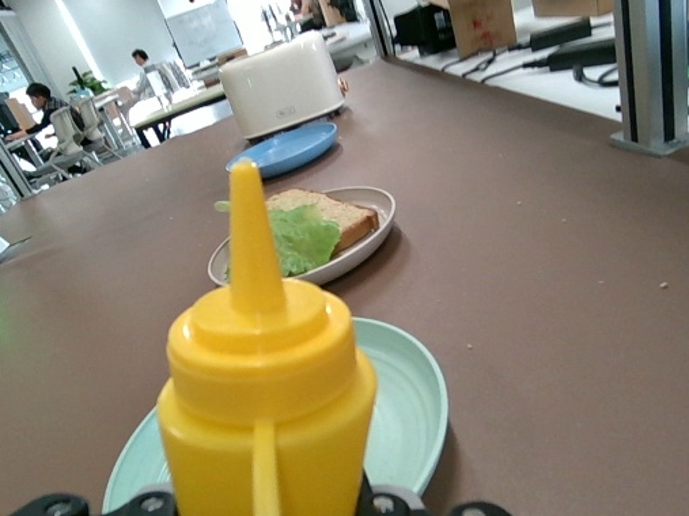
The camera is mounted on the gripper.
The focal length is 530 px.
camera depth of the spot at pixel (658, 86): 48.0cm
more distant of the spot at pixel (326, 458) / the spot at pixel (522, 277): the spot at pixel (522, 277)
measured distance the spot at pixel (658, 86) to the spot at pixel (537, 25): 93.4cm
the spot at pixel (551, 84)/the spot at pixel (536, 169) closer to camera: the spot at pixel (536, 169)
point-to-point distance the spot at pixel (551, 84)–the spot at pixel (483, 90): 12.3cm
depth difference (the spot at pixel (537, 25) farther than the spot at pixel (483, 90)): 39.7cm
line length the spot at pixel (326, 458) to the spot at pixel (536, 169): 51.5cm
